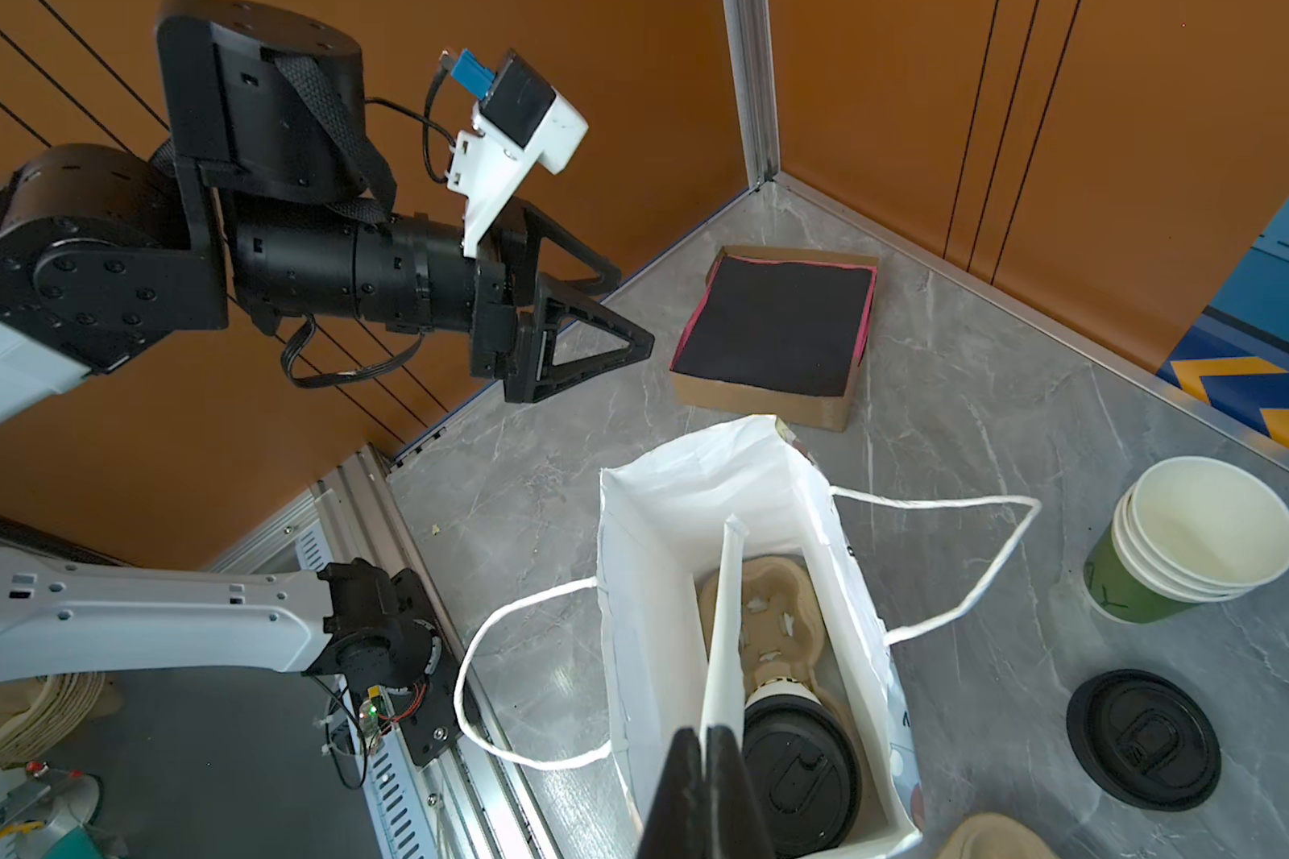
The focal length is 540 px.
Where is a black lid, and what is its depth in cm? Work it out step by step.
Position in the image: (1143, 736)
Edge pixels: (1100, 785), (1188, 697)
Span in the image = √((1188 - 1100)² + (785 - 697)²) = 124 px
Real span ≈ 8.9 cm
Distance from the camera = focal length · real span / span in the image = 540 · 8.9 / 124 = 38.8 cm
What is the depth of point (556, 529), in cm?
62.6
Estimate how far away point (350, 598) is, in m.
0.480
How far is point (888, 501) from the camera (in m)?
0.554
